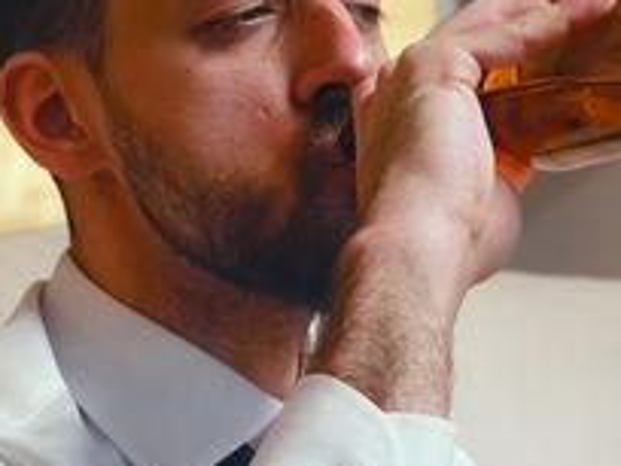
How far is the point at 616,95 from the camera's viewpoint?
1181 mm

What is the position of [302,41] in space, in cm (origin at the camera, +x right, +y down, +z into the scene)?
(0, -11, 134)

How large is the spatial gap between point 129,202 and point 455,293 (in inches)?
11.6

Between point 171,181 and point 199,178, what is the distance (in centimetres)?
2

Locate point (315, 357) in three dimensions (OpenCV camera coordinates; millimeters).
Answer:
(2, 59, 1129)

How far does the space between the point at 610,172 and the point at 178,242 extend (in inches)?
56.7

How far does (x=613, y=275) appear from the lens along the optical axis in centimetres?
271

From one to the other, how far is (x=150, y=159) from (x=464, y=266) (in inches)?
10.2

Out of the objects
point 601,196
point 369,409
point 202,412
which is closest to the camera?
point 369,409

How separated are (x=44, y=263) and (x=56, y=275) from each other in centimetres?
19

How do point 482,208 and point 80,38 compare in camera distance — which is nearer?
point 482,208

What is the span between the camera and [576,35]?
119 centimetres

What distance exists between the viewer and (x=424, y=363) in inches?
43.9

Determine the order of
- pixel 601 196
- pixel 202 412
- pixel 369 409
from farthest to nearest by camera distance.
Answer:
pixel 601 196, pixel 202 412, pixel 369 409

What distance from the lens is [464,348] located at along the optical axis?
1811mm

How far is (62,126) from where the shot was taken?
1439mm

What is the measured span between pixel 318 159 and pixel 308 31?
0.07 m

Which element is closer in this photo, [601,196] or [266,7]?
[266,7]

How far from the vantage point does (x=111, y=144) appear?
1403 mm

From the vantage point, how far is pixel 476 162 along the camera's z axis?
1182 mm

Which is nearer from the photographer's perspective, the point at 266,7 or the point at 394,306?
the point at 394,306

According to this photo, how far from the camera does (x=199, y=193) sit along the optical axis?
134cm

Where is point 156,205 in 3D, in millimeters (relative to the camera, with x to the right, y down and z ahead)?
(-87, -16, 1358)
